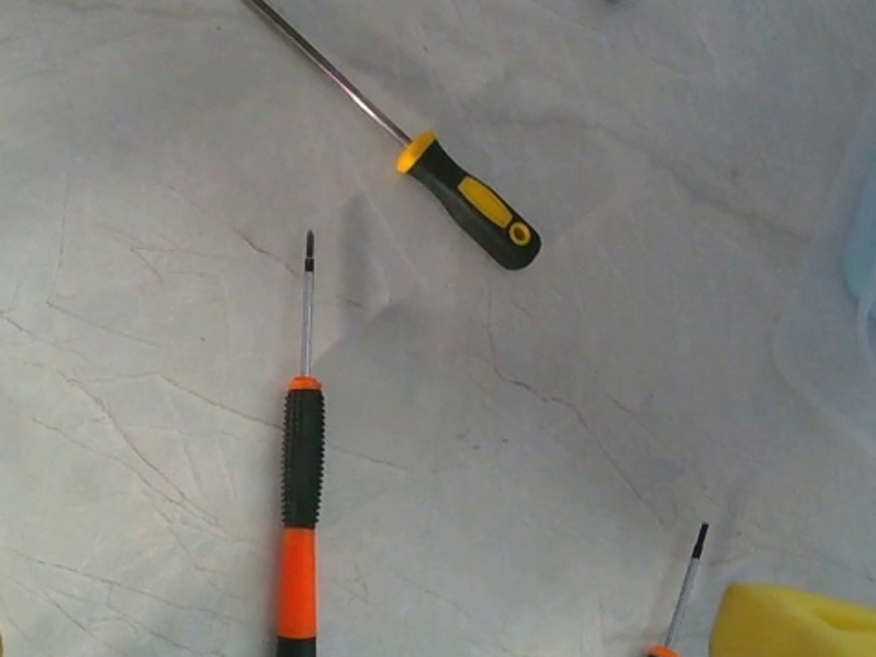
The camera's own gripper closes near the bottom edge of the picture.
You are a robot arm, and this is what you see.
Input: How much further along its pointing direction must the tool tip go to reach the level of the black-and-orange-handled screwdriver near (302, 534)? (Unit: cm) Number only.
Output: 10.4
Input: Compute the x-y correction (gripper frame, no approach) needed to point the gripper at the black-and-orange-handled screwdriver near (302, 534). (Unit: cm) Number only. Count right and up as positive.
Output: [-1.5, -7.3]
